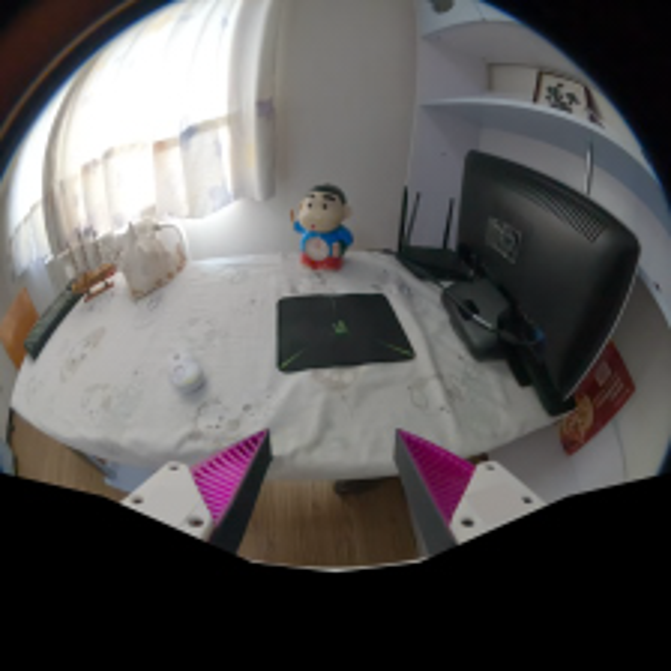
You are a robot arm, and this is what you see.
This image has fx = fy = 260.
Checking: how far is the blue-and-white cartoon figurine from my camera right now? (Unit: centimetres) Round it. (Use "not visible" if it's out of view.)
The camera is 57 cm from the blue-and-white cartoon figurine.

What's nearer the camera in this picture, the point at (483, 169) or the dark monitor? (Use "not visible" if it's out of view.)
That's the dark monitor.

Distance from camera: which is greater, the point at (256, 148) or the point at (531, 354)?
The point at (256, 148), I'd say.

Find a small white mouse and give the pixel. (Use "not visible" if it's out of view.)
(190, 375)

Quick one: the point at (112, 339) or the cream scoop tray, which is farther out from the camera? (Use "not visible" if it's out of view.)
not visible

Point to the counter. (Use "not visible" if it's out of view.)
(181, 420)

